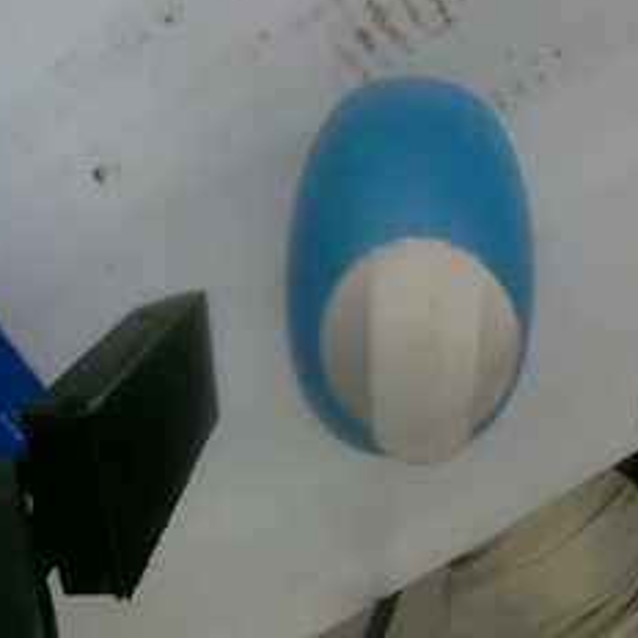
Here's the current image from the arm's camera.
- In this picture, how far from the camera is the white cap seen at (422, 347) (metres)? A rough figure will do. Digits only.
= 0.09
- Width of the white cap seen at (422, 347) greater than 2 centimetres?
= yes
